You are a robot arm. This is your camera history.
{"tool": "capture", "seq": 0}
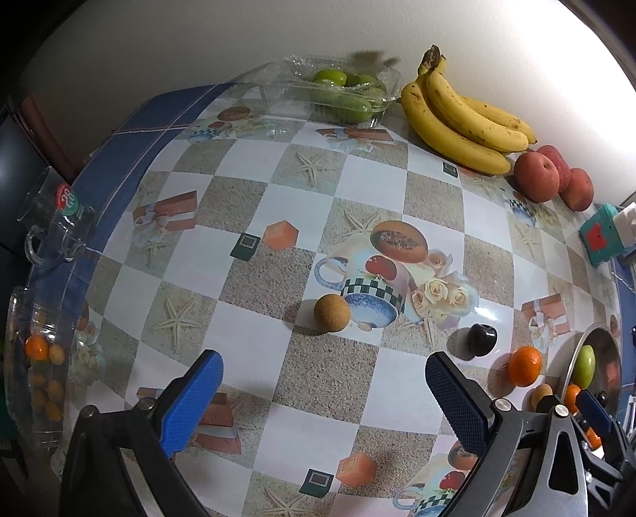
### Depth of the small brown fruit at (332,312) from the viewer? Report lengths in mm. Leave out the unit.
165

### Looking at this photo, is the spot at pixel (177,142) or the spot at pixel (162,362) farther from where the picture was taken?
spot at pixel (177,142)

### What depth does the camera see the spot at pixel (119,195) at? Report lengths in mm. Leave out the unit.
233

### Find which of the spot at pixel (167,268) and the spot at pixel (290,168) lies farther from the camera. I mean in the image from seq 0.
spot at pixel (290,168)

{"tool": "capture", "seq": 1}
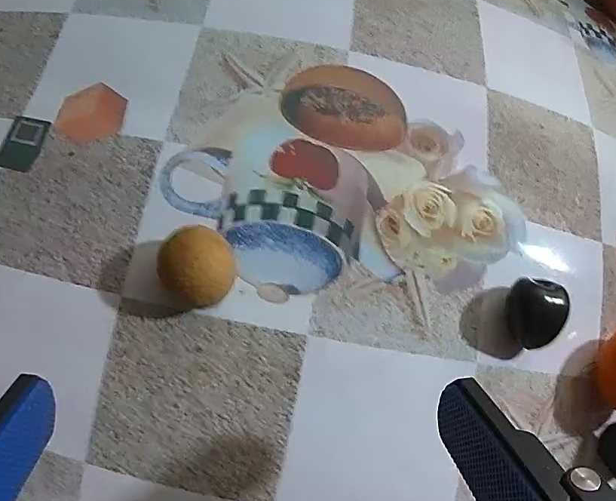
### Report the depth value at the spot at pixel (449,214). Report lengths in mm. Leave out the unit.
180

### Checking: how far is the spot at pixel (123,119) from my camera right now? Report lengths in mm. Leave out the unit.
170

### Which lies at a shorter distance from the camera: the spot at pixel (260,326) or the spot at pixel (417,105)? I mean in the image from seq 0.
spot at pixel (260,326)

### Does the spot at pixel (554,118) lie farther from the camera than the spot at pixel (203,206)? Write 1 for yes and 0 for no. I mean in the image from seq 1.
1

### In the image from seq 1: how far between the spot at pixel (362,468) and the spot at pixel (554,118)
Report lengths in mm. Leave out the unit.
182

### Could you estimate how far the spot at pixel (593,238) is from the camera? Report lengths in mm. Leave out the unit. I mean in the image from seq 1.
189

